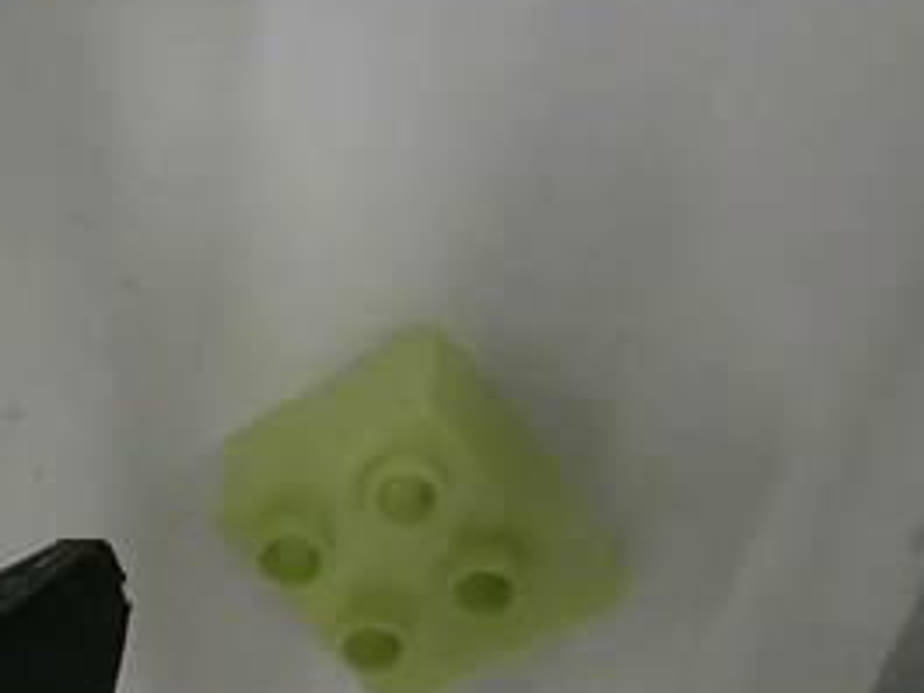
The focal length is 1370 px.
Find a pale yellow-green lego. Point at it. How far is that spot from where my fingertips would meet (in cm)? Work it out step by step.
Where the fingertips would meet: at (516, 568), depth: about 14.9 cm
Pale yellow-green lego: at (393, 502), depth: about 15.7 cm
Forward = object depth - fingertip depth = 15.7 - 14.9 = 0.8 cm
Right of the fingertips: about -1.4 cm
Down from the fingertips: about -0.7 cm
Straight-line distance = sqrt(forward^2 + right^2 + down^2) = sqrt(0.8^2 + (-1.4)^2 + (-0.7)^2) = 1.8 cm
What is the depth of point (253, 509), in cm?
15.9
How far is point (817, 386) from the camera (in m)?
0.174
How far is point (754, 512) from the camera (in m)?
0.184
